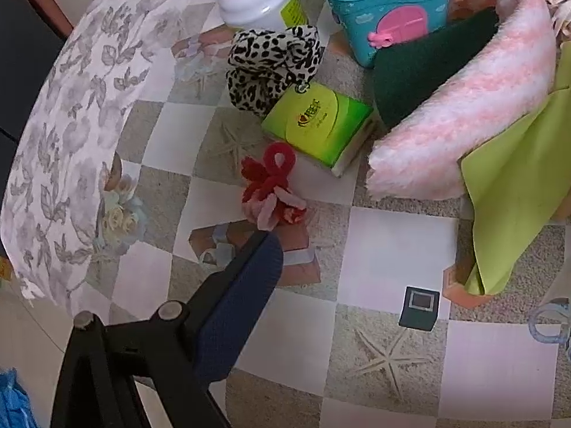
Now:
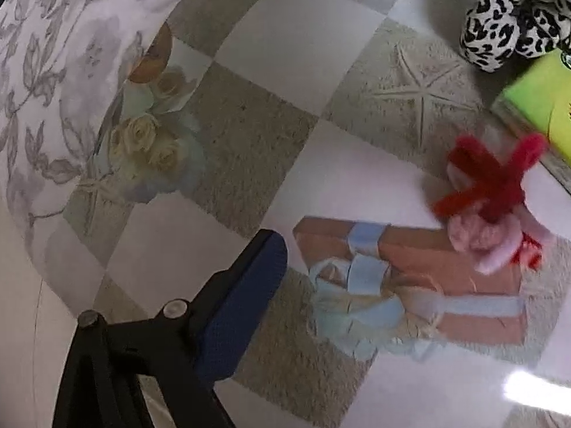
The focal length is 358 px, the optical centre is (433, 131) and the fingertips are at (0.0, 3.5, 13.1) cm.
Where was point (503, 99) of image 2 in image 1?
[263, 130]
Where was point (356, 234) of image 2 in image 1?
[216, 233]
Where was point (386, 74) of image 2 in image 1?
[218, 140]
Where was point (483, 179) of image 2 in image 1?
[255, 179]
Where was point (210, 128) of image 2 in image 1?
[146, 201]
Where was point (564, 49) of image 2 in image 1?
[294, 83]
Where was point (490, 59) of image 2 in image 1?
[255, 109]
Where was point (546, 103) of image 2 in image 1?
[282, 121]
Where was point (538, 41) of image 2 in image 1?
[275, 86]
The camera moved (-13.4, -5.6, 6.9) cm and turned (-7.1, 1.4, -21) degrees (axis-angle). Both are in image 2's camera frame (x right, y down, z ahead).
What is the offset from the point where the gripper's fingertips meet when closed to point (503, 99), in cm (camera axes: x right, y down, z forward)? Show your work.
In image 1: (263, 130)
Lens distortion: too large to triangulate
Estimated depth ≈ 14.3 cm
Right of the camera = (x − centre x) × depth ÷ focal length = (503 − 433) × 14.3 ÷ 358 = 2.8 cm
Down from the camera = (y − centre y) × depth ÷ focal length = (99 − 131) × 14.3 ÷ 358 = -1.3 cm
From the fingertips = (right, down, depth) − fingertips = (2.8, -1.3, 14.3) − (0.0, 3.5, 13.1) = (2.8, -4.8, 1.2) cm
Between the fingers? no
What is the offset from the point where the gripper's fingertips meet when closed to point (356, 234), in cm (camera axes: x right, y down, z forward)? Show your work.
In image 1: (216, 233)
Lens distortion: too large to triangulate
Estimated depth ≈ 13.7 cm
Right of the camera ≈ -3.1 cm
Down from the camera ≈ 4.1 cm
From the fingertips = (right, down, depth) − fingertips = (-3.1, 4.1, 13.7) − (0.0, 3.5, 13.1) = (-3.1, 0.6, 0.6) cm
Between the fingers? maybe
